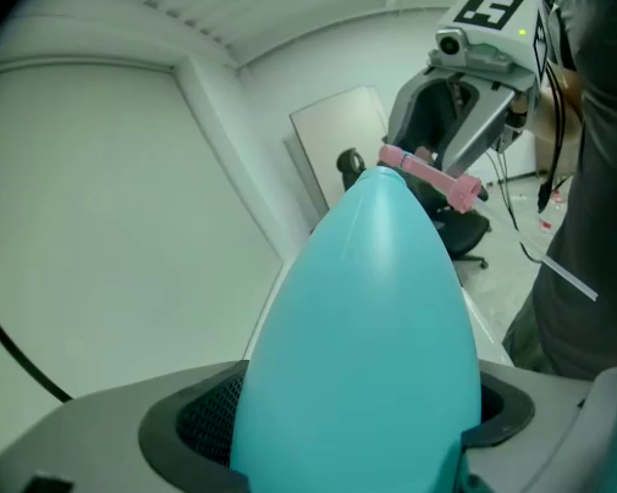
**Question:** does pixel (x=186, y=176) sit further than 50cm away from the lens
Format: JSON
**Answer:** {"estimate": true}

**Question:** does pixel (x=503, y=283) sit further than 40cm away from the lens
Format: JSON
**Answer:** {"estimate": true}

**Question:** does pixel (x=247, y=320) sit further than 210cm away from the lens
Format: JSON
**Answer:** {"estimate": false}

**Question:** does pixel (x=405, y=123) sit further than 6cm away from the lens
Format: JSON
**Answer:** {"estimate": true}

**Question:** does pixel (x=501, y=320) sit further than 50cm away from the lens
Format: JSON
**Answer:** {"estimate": true}

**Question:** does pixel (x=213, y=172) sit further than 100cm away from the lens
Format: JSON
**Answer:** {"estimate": true}

